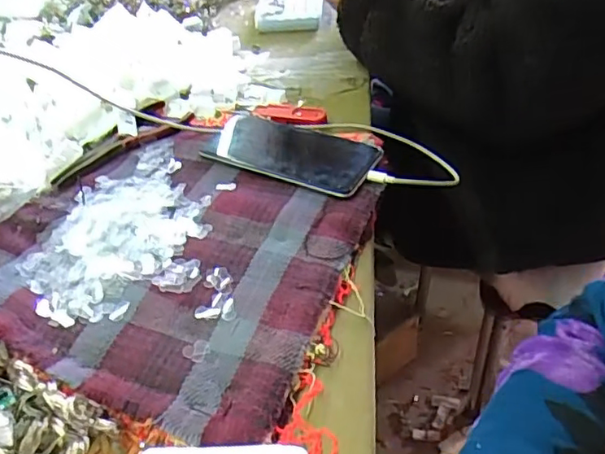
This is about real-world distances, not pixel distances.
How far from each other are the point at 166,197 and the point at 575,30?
429mm

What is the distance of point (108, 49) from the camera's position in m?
0.75

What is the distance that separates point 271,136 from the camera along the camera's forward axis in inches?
21.91

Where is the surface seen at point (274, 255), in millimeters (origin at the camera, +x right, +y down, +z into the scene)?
(-22, 22, 446)

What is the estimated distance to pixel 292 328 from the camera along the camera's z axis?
1.272 ft

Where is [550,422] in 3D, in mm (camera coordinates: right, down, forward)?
(117, 92, 272)

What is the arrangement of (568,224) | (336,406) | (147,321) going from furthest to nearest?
(568,224)
(147,321)
(336,406)

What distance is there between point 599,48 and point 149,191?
462 mm

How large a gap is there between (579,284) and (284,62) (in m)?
0.54

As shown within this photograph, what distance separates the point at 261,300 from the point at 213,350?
0.167 feet

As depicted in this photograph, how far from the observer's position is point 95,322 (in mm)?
404

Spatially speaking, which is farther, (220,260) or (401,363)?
(401,363)

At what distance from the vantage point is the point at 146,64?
2.492 feet

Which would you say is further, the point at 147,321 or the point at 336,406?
the point at 147,321

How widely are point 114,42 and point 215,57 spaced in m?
0.13

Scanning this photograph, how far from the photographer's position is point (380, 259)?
4.364 feet

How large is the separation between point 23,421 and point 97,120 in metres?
0.35

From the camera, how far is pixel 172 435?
34.0 centimetres

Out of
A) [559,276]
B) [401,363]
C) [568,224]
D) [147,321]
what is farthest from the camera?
[401,363]

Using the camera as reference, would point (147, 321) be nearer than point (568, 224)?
Yes

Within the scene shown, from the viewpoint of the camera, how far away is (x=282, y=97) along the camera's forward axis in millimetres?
662

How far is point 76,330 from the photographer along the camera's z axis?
0.40 metres

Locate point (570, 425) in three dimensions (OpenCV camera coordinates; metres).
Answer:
(0.124, 0.092, 0.268)
